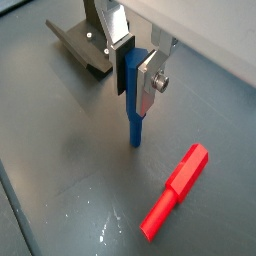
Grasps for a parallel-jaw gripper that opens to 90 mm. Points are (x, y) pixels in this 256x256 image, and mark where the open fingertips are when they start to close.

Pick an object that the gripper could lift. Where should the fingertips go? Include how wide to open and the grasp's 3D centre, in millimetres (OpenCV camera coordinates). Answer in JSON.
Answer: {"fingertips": [[158, 173], [190, 211]], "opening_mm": 45, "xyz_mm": [56, 54, 177]}

